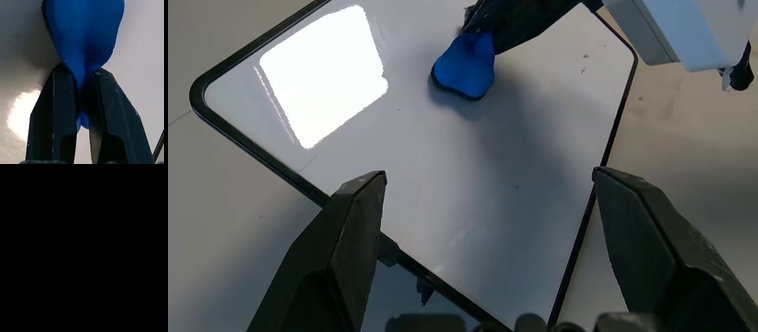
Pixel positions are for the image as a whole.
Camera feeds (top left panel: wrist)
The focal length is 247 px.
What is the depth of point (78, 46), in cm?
11.3
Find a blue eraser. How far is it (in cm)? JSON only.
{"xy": [85, 26], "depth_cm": 11.2}
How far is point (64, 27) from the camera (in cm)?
10.9
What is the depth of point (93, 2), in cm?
11.0
